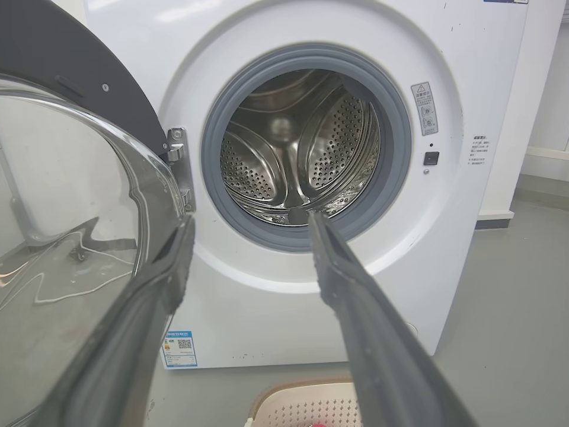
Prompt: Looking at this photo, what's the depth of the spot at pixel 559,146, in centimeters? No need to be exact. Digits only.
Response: 160

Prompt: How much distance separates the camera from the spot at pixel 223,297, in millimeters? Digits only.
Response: 557

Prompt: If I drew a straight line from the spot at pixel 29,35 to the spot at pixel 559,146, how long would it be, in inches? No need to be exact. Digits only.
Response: 86

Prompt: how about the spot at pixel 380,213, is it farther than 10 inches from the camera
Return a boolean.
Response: True

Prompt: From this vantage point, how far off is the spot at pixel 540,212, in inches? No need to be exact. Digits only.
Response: 55

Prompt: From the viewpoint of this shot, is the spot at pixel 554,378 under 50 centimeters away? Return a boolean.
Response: False

